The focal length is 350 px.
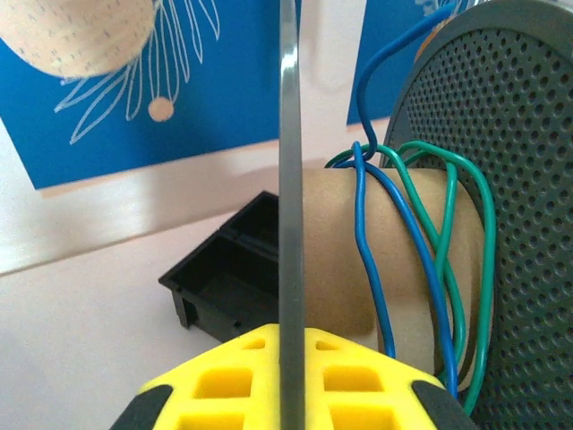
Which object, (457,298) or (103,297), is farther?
(103,297)

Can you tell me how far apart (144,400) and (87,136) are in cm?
51.3

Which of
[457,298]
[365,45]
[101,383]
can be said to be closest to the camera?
[457,298]

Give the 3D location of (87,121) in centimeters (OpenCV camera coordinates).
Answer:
(-27.1, -12.6, 47.4)

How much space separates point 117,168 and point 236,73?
23.3 centimetres

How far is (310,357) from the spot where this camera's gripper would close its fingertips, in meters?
0.02

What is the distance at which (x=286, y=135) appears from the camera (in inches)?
2.49

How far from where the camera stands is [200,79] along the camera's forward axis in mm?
516

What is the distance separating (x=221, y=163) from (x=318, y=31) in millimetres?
268

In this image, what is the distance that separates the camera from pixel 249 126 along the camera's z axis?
0.60 m

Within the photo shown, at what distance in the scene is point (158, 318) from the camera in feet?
1.60

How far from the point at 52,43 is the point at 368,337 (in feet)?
1.59

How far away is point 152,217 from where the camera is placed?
1.999 feet

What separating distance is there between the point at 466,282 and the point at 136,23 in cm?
48.4

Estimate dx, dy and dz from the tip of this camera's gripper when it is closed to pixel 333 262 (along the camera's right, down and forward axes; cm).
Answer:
(1.3, -2.0, 1.7)

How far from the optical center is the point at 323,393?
0.06m

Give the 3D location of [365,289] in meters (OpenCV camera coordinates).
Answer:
(0.025, 0.024, 0.111)

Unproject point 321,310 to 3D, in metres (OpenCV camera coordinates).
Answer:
(0.010, 0.029, 0.106)

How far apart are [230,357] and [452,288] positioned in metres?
0.07

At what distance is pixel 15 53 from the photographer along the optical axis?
1.303 feet

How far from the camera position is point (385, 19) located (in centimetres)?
61.0

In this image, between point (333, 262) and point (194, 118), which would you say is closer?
point (333, 262)

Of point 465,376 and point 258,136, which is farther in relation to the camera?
point 258,136

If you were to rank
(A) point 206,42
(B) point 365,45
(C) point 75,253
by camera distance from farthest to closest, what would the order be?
(B) point 365,45, (C) point 75,253, (A) point 206,42

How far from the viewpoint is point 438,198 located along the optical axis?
0.12 m

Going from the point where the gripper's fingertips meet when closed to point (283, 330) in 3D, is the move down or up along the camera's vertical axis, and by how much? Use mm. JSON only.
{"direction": "up", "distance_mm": 16}

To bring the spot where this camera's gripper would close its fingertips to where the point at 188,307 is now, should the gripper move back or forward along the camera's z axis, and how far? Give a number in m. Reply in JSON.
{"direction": "forward", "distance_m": 0.354}
